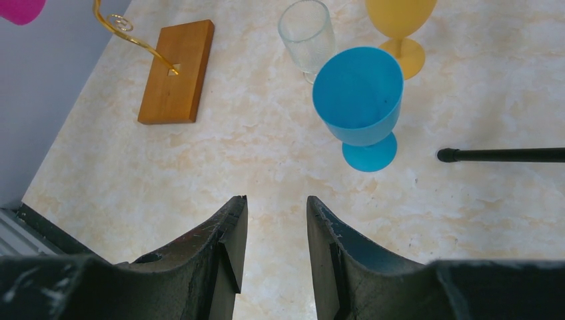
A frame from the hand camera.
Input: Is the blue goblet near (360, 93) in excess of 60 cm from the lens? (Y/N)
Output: N
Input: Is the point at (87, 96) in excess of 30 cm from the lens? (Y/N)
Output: Y
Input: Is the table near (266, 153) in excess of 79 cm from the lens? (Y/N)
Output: N
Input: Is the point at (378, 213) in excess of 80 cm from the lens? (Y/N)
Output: N
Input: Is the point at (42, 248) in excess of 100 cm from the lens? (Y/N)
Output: N
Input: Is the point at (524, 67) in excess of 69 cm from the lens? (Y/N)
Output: N
